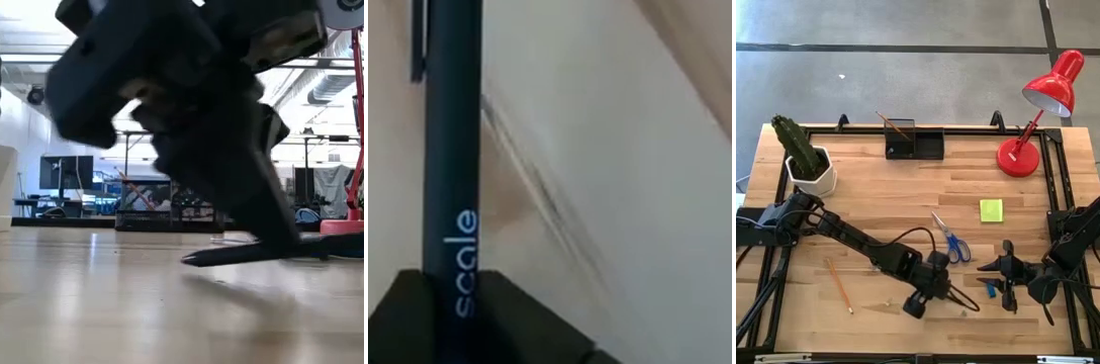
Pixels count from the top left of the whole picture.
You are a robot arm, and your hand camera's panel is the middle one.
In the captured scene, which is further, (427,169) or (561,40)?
(561,40)

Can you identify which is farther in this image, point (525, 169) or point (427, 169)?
point (525, 169)

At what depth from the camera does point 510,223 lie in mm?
133

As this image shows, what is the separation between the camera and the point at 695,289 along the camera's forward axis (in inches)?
5.42

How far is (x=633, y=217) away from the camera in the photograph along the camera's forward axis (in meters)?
0.139

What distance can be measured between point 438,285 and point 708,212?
0.229ft

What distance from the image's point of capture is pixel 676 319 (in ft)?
0.444

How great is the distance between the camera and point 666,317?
0.135 meters

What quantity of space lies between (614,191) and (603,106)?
0.77 inches

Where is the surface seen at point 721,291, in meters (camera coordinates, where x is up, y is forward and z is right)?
(-0.023, 0.139, 0.035)

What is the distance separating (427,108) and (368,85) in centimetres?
4.1

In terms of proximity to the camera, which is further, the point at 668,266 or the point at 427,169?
the point at 668,266

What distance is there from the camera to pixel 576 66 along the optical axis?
144mm

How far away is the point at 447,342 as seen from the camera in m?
0.076

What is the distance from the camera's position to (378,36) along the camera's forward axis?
0.137m

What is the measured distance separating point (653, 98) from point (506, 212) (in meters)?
0.042

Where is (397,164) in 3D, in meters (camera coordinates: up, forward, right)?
(0.004, 0.131, -0.034)
